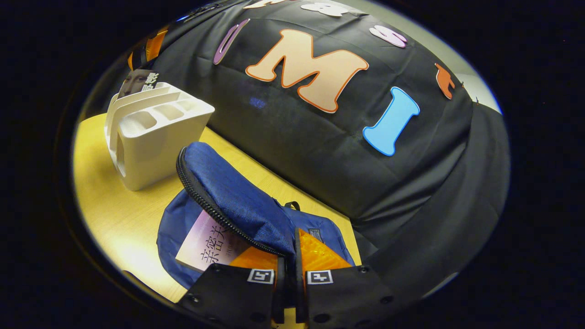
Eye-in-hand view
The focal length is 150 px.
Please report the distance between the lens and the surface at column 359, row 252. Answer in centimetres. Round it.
The camera is 65 cm from the surface at column 359, row 252.
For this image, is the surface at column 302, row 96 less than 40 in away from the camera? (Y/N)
Y.
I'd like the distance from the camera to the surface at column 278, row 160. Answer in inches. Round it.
It's roughly 23 in from the lens.
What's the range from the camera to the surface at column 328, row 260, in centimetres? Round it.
The depth is 8 cm.
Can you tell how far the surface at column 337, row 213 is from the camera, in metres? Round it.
About 0.60 m from the camera.
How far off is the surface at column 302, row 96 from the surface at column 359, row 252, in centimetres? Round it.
approx 93 cm
